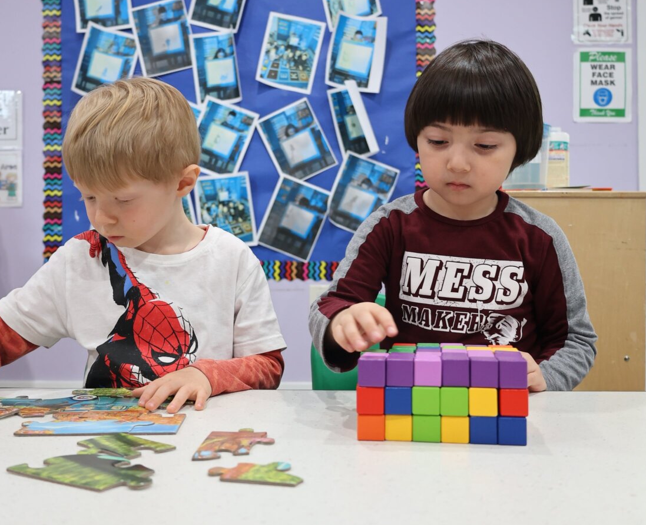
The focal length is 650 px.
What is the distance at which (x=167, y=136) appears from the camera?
98 cm

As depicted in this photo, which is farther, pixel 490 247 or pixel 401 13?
pixel 401 13

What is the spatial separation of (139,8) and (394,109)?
43.5 inches

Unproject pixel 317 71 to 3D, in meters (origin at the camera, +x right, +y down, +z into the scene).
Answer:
(-0.02, -0.76, 2.57)

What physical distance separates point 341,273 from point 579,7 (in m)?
2.08

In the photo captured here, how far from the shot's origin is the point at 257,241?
8.63 feet

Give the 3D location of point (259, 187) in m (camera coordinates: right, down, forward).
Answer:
(-0.25, -0.30, 2.62)

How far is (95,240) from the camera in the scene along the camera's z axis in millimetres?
1056

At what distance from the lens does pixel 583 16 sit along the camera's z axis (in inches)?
100

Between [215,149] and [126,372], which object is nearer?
[126,372]

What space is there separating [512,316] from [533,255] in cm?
10

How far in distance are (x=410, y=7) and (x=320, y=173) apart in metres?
0.74

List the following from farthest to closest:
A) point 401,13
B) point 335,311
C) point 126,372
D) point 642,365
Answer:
point 401,13
point 642,365
point 126,372
point 335,311

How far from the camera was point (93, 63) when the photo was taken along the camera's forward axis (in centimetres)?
261

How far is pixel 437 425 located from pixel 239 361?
38 cm

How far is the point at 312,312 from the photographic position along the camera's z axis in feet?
3.01

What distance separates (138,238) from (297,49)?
179 cm

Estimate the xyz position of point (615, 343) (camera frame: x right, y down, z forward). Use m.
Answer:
(0.77, 0.21, 1.73)

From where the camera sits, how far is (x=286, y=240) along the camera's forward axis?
8.59ft

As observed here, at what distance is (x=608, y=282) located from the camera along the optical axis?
172 centimetres

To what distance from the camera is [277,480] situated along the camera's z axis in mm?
525

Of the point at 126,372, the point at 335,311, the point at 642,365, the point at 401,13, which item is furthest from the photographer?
the point at 401,13
